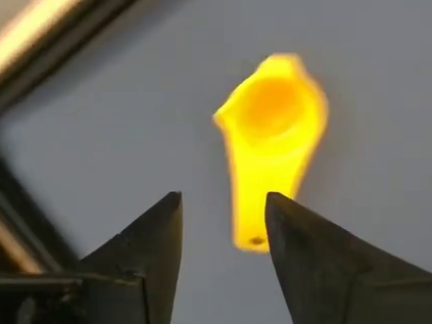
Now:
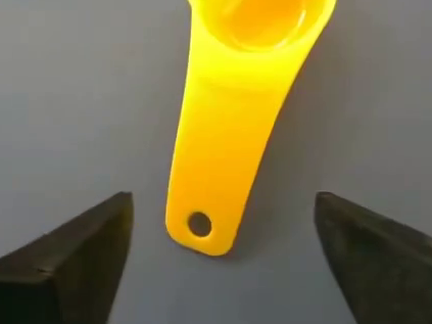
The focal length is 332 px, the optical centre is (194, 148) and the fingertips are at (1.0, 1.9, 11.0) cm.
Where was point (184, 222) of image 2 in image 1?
[247, 240]
